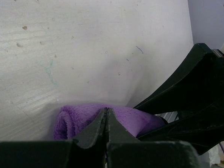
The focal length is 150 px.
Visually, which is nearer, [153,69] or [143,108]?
[143,108]

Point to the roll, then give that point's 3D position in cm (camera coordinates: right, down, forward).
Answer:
[68,120], at (-3.7, 3.1, 12.6)

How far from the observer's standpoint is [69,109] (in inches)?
5.13

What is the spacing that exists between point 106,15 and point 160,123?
15.8cm

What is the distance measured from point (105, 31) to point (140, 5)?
0.120m

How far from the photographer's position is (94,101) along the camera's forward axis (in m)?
0.168

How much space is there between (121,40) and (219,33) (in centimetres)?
56.7

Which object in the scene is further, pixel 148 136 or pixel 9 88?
pixel 148 136

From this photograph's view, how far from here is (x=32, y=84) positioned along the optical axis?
0.393 feet

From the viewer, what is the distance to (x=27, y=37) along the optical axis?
11.9 centimetres

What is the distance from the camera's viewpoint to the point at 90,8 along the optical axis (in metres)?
0.171

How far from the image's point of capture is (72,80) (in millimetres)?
149

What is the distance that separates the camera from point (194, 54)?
0.506 ft

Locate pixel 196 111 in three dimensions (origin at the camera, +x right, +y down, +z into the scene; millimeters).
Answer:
(103, 34, 176)

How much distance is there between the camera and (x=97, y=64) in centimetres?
17.6

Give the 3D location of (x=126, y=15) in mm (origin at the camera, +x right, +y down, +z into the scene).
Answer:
(23, -106, 228)

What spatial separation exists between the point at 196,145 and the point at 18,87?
0.180 meters

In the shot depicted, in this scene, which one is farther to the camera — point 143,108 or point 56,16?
point 143,108
